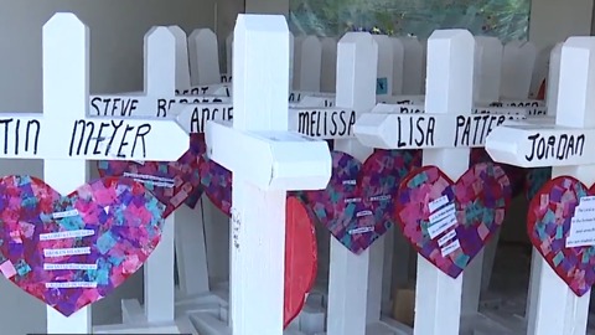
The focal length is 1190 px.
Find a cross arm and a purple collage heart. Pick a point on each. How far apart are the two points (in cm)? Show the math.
Cross arm: at (427, 129), depth ≈ 255.5 cm
Purple collage heart: at (361, 196), depth ≈ 275.9 cm
Offset in the image plane ≈ 19.7 cm
Depth offset = 275.9 - 255.5 = 20.4 cm
Distance = sqrt(offset in the image plane^2 + depth offset^2) = sqrt(19.7^2 + 20.4^2) = 28.4 cm
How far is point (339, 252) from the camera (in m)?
2.836
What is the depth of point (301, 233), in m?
2.206
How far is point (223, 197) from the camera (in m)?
2.718
